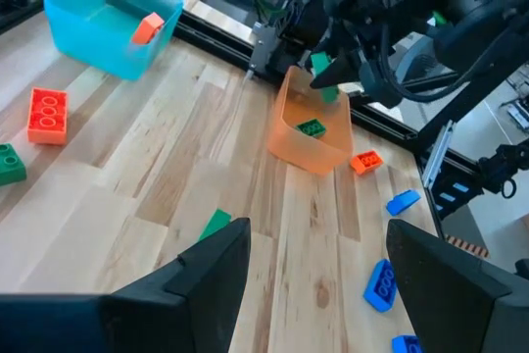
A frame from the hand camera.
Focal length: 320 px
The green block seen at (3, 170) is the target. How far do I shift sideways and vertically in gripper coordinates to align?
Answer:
28.1 centimeters to the left / 3.5 centimeters down
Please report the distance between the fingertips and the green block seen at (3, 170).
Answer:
33.4 centimeters
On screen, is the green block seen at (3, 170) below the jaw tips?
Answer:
no
